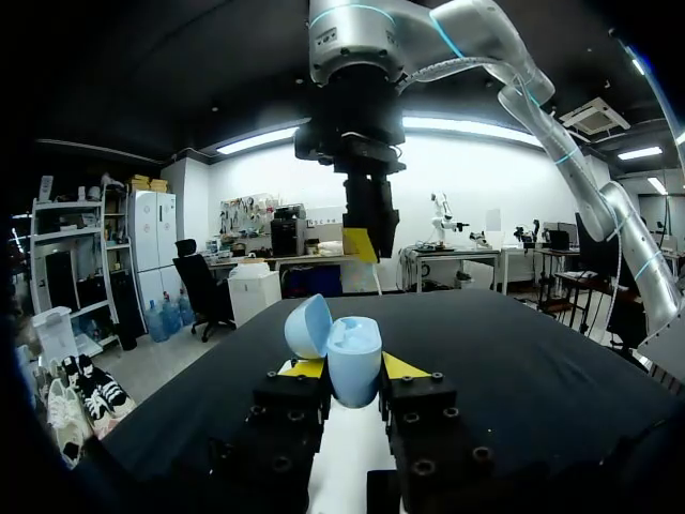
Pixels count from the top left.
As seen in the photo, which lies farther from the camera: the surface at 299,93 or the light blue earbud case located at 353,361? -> Probably the surface at 299,93.
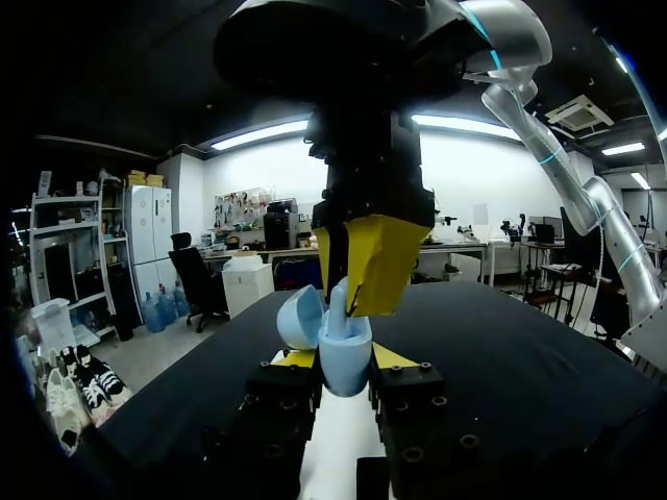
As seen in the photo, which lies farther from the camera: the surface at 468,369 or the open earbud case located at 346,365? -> Probably the surface at 468,369.
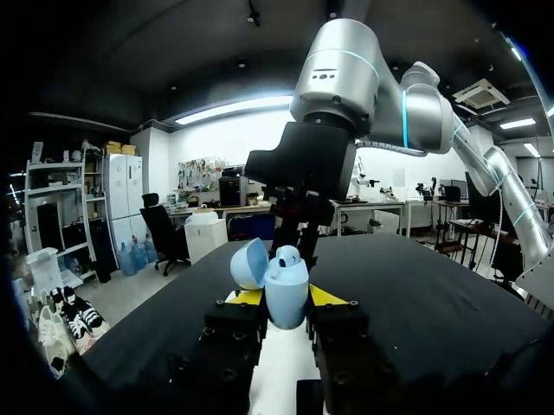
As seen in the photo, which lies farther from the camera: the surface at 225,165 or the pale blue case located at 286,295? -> Probably the surface at 225,165.
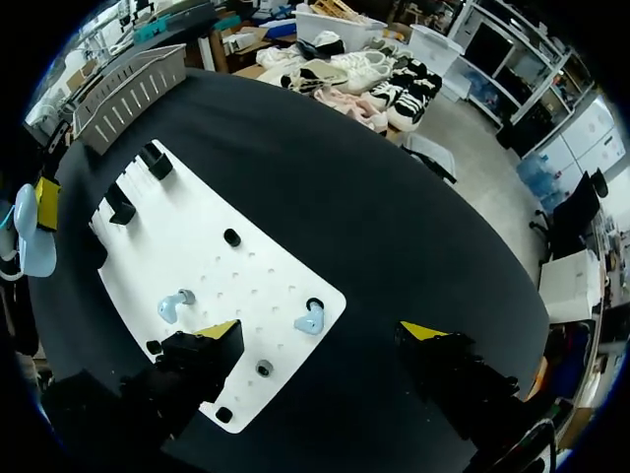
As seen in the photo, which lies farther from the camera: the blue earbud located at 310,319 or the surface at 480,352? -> Probably the surface at 480,352.
